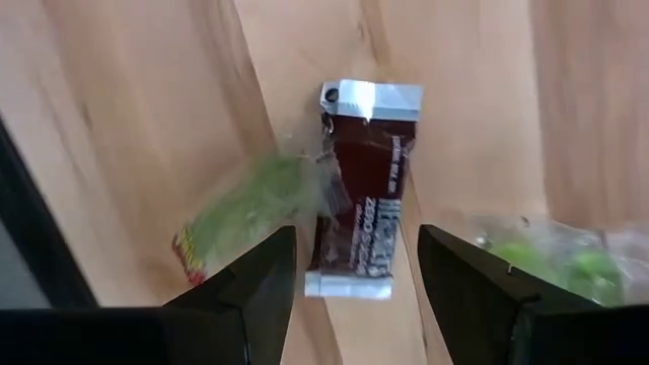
What's the range from the camera to pixel column 420, row 345, in m? No need to be exact. -> 0.13
What's the range from the camera to pixel column 382, row 306, in m? No need to be exact. -> 0.13
What's the range from the camera to pixel column 400, row 156, in m? No need to be exact. -> 0.10
